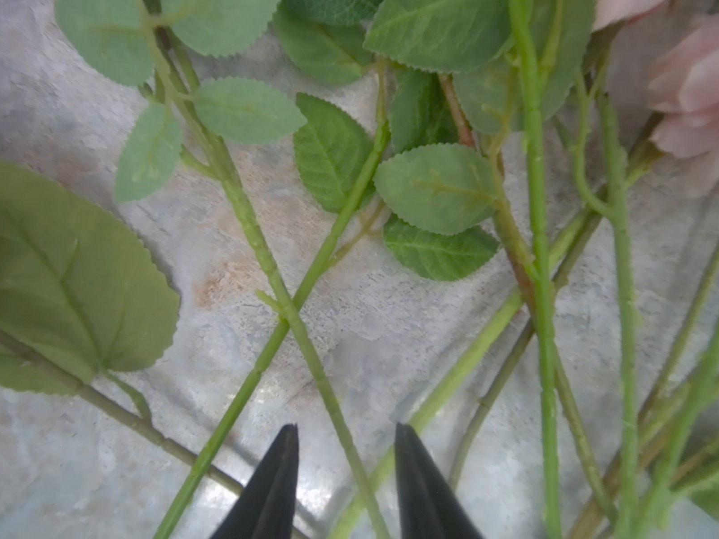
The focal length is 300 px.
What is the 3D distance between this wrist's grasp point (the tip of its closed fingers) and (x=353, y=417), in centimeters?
3.8

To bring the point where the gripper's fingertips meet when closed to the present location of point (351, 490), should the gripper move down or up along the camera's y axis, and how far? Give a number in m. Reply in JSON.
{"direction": "down", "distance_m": 0.039}

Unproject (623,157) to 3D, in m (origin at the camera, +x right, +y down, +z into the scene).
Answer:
(0.106, -0.042, 0.124)

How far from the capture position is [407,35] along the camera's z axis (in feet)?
0.334

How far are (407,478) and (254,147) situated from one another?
0.126 m

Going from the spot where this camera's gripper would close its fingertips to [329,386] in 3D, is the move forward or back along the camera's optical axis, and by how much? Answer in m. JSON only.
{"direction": "forward", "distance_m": 0.036}

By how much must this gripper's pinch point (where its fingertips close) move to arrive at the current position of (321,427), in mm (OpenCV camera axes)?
(-14, 13, 35)

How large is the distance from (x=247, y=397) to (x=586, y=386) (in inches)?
5.83

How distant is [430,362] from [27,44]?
8.61 inches

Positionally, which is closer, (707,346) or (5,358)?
(5,358)

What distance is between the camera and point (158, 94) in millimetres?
114

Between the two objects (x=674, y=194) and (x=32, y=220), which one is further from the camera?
(x=674, y=194)

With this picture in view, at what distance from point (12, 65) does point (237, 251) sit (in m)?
0.124

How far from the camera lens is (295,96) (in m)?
0.130

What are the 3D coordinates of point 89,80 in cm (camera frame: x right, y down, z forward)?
(-11.7, -7.7, 12.7)

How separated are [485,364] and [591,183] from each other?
0.285 ft

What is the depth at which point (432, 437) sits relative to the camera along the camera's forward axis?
13.3 centimetres

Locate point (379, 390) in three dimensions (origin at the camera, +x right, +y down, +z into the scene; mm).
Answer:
(8, 49, 132)

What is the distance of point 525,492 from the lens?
0.135 m

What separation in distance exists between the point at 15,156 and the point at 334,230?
0.461 feet

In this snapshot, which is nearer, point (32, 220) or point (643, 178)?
point (32, 220)

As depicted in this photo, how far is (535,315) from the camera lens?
0.121m

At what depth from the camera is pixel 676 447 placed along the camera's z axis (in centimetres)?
12.9

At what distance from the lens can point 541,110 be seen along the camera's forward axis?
0.332 ft

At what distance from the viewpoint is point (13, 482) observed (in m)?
0.125
